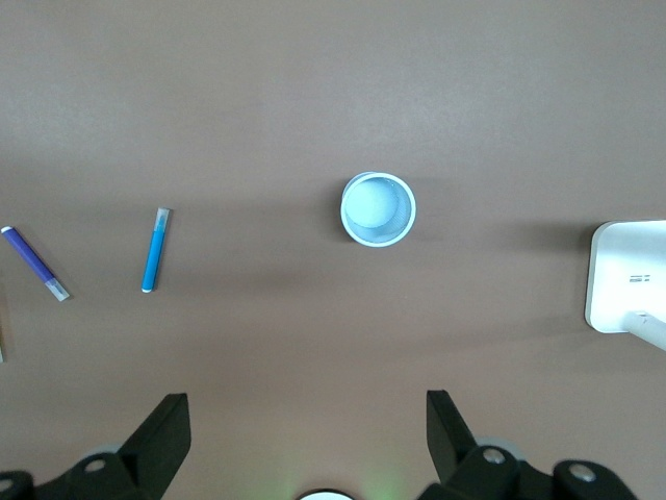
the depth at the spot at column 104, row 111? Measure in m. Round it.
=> About 0.56 metres.
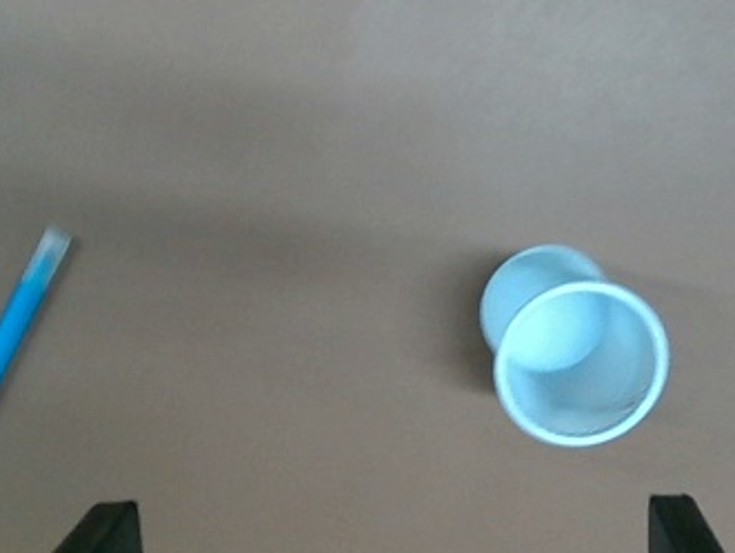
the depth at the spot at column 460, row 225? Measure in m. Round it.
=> About 0.52 metres.
